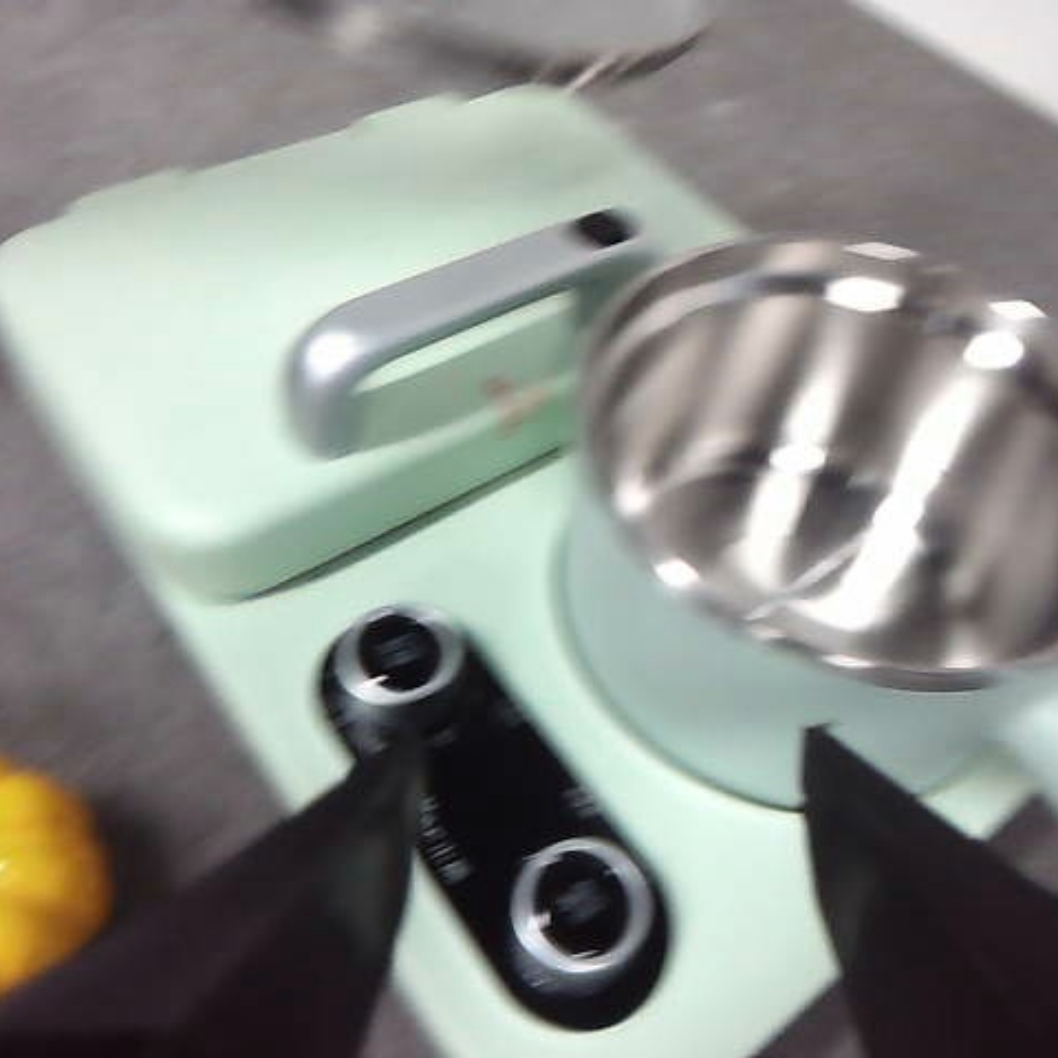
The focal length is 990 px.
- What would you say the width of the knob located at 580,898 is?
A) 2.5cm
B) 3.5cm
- B)
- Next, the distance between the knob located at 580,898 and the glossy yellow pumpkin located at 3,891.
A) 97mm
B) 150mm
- B)
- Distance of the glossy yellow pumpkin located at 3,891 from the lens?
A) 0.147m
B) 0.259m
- B)
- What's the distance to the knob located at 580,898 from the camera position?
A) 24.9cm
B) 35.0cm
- A)
